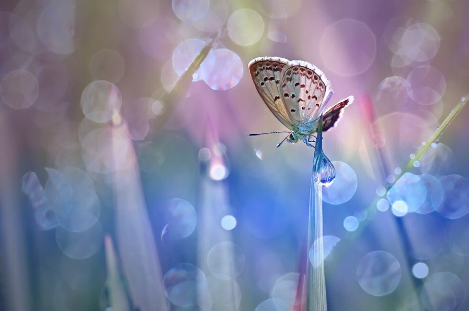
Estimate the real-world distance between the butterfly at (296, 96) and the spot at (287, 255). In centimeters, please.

2.7 cm

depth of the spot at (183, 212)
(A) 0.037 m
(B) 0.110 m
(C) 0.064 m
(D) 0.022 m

C

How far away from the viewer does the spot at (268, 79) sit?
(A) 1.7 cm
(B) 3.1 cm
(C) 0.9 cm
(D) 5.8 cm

D

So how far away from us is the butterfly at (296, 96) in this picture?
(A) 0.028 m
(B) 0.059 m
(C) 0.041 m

B

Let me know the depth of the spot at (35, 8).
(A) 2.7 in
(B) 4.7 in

A

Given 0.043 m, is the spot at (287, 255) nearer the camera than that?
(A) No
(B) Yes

A

